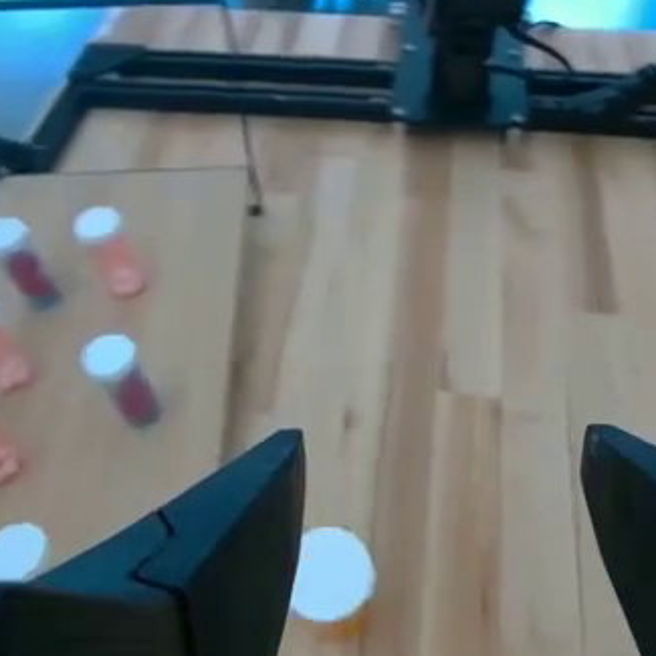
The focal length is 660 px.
TCP vertical move in camera frame for the white cap seen at (334,580)	down
remaining stroke from the fingertips to the white cap seen at (334,580) (cm)	15.8
L/R of the white cap seen at (334,580) w.r.t. gripper	left
